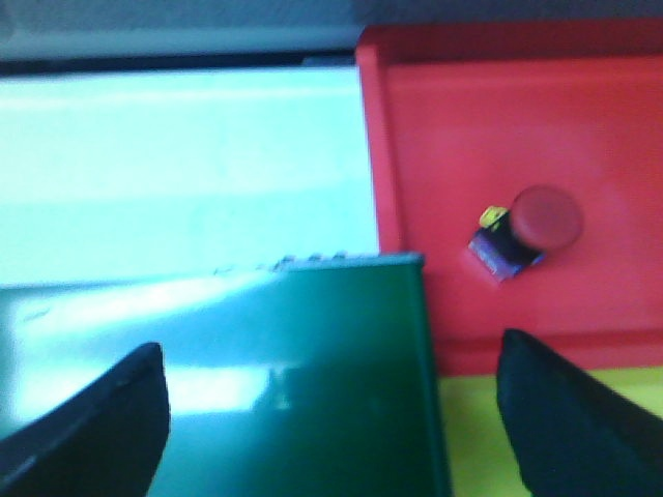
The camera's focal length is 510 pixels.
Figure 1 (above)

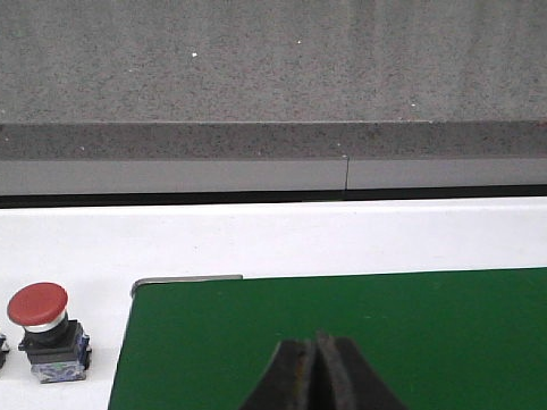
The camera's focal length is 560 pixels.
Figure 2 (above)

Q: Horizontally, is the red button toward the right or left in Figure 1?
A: right
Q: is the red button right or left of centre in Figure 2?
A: left
